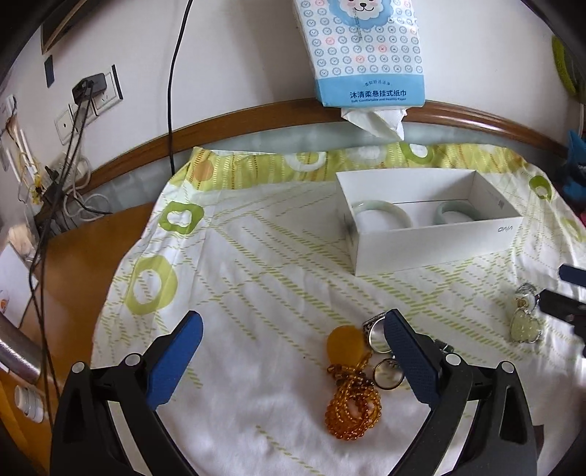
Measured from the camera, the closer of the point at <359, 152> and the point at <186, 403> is the point at <186, 403>.
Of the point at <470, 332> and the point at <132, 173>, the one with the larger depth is the point at <132, 173>.
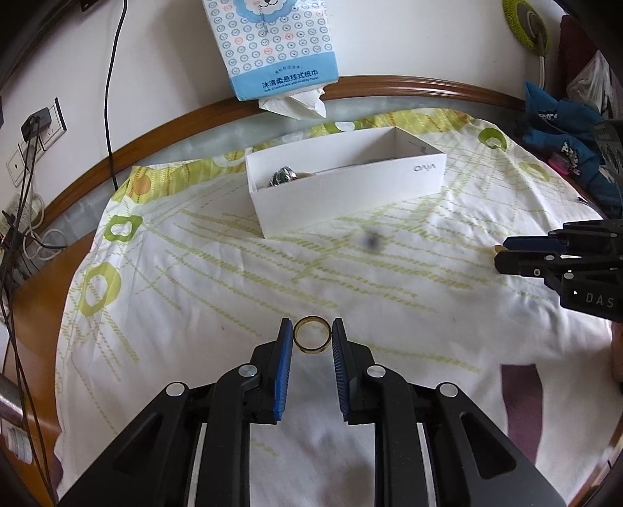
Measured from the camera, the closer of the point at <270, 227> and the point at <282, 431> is the point at <282, 431>.
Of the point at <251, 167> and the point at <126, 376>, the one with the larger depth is the point at <251, 167>.
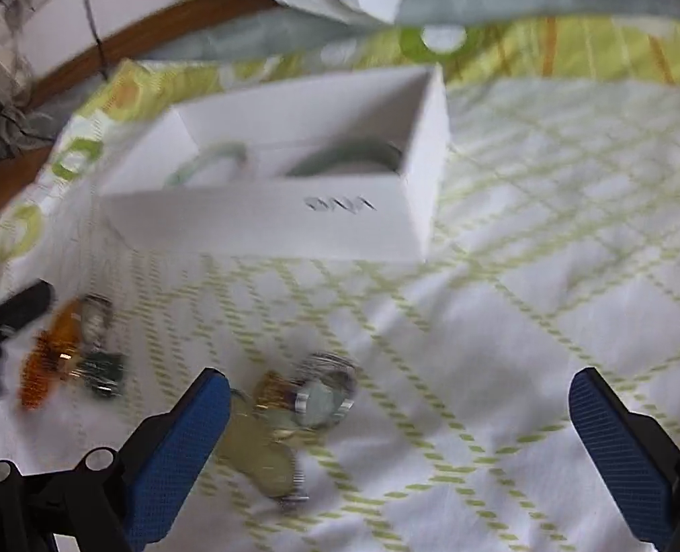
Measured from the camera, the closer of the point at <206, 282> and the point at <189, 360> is the point at <189, 360>.
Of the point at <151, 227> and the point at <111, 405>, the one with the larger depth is the point at <151, 227>.
